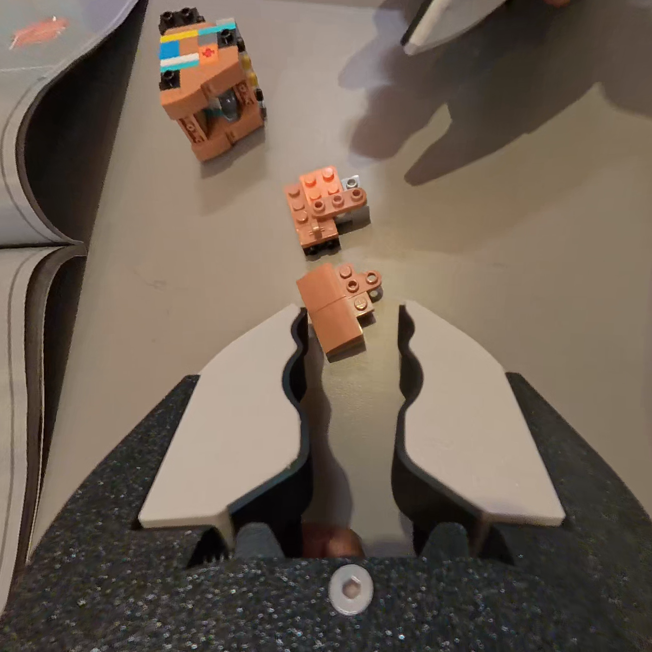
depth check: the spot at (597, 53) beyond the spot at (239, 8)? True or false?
false
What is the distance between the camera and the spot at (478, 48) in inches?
7.1 inches
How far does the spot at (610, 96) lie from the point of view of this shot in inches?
6.4 inches
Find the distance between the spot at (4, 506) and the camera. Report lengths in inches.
5.8 inches
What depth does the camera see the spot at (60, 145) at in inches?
8.0 inches
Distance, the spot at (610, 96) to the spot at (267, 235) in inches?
6.6 inches
